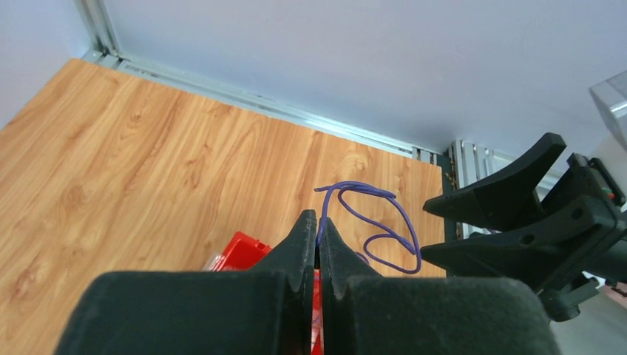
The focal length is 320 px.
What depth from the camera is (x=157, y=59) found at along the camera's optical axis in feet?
2.065

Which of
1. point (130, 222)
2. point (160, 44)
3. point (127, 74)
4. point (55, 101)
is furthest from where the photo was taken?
point (160, 44)

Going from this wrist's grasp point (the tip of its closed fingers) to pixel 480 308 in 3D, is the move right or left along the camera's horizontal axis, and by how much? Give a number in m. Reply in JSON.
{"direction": "right", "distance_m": 0.017}

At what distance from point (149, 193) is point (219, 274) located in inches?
19.28

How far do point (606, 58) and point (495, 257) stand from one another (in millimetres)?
472

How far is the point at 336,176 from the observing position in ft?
1.830

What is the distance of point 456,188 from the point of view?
0.628 m

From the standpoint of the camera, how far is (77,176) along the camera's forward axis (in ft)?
1.474

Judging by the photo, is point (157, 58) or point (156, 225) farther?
point (157, 58)

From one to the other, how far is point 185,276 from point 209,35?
2.052ft

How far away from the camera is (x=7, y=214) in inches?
15.91

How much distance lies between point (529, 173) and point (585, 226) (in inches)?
3.24

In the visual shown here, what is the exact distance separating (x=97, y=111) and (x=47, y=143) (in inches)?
3.30

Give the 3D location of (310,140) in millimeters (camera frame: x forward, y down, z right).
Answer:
(584, -73, -16)

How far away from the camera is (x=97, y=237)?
0.416m

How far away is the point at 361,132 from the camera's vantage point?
685mm

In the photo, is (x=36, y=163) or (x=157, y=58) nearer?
(x=36, y=163)

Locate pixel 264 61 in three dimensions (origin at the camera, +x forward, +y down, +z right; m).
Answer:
(0.597, -0.223, -0.103)

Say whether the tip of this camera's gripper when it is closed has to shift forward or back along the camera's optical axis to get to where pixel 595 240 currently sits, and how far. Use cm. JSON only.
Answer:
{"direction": "forward", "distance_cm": 3.5}

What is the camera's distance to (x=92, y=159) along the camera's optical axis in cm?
46.7

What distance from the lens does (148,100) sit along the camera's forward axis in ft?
1.779

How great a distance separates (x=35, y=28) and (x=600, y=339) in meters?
1.005

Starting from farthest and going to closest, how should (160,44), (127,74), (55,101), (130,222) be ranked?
(160,44), (127,74), (55,101), (130,222)

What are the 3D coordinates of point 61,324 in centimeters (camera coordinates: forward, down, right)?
(36.1, 16.4, -29.5)

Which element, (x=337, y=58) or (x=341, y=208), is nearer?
(x=341, y=208)

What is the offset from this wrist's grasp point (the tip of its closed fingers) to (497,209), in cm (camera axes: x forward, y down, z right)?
(13.4, 0.7, 16.1)

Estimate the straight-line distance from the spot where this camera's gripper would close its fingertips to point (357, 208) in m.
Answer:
0.393
